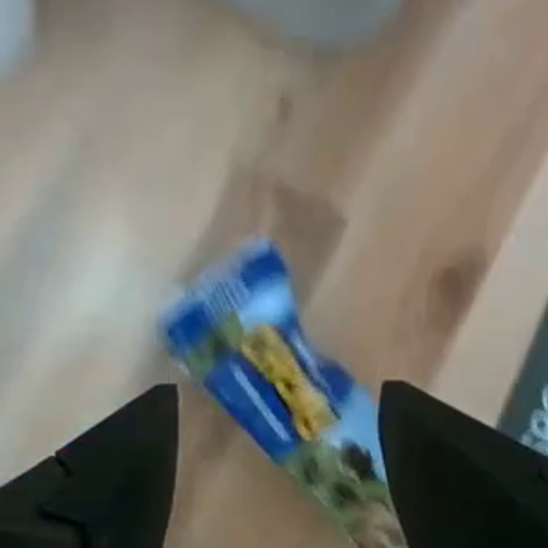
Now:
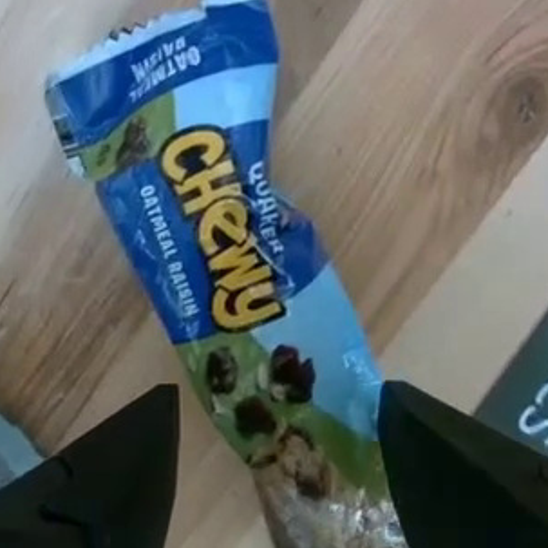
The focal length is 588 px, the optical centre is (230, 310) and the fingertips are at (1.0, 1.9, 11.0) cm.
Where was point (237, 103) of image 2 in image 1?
[276, 306]
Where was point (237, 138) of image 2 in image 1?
[282, 324]
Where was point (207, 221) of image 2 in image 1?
[278, 378]
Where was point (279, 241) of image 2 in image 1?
[322, 376]
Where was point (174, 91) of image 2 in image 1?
[237, 312]
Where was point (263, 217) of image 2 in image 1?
[309, 366]
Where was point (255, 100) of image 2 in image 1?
[286, 300]
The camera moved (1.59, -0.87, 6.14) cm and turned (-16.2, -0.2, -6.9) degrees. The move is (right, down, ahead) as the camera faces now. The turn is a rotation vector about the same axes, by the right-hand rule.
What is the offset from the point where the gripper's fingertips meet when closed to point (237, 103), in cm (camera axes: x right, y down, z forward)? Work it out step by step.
Same point in image 1: (276, 306)
Lens distortion: small
With the camera's turn undone = (276, 306) rotated by (16.2, 0.2, 6.9) degrees = (291, 141)
Parallax in x = 291 - 237 = 54 px
Pixels from centre = 291 - 230 = 61 px
Depth = (focal length · move right - pixels from centre · move ahead) / parallax = (588 · 1.59 - 61 · 6.14) / 54 = (934.92 - 374.54) / 54 = 560.38 / 54 = 10.4 cm
Right of the camera = (x - centre x) · depth / focal length = (237 - 230) · 10.4 / 588 = 0.1 cm
Down from the camera = (y - centre y) · depth / focal length = (103 - 310) · 10.4 / 588 = -3.7 cm
From the fingertips = (right, down, depth) - fingertips = (0.1, -3.7, 10.4) - (1.0, 1.9, 11.0) = (-0.9, -5.6, -0.6) cm
Between the fingers? no
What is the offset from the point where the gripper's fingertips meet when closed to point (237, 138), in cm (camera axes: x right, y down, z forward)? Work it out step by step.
Same point in image 1: (282, 324)
Lens distortion: small
With the camera's turn undone = (282, 324) rotated by (16.2, 0.2, 6.9) degrees = (294, 161)
Parallax in x = 294 - 237 = 57 px
Pixels from centre = 294 - 230 = 64 px
Depth = (focal length · move right - pixels from centre · move ahead) / parallax = (588 · 1.59 - 64 · 6.14) / 57 = (934.92 - 392.96) / 57 = 541.96 / 57 = 9.5 cm
Right of the camera = (x - centre x) · depth / focal length = (237 - 230) · 9.5 / 588 = 0.1 cm
Down from the camera = (y - centre y) · depth / focal length = (138 - 310) · 9.5 / 588 = -2.8 cm
From the fingertips = (right, down, depth) - fingertips = (0.1, -2.8, 9.5) - (1.0, 1.9, 11.0) = (-0.9, -4.7, -1.5) cm
Between the fingers? no
